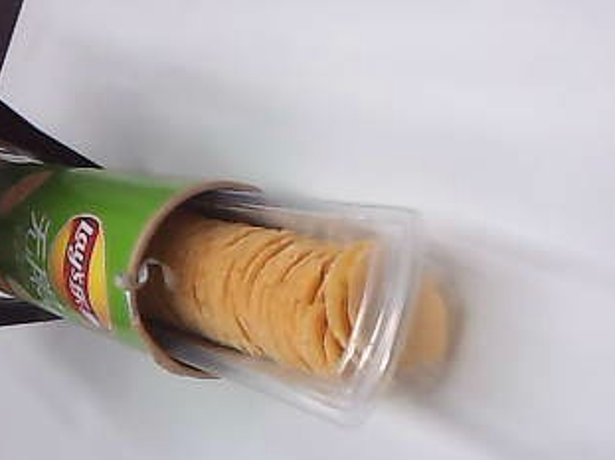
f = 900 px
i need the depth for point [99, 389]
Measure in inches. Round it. roughly 17 inches
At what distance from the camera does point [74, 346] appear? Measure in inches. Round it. roughly 18 inches
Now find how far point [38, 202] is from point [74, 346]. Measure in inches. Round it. roughly 5 inches
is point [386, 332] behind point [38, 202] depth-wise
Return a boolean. false
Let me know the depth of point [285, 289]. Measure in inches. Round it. roughly 10 inches
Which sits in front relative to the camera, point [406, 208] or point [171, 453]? point [406, 208]
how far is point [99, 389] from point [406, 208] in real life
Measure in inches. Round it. roughly 8 inches
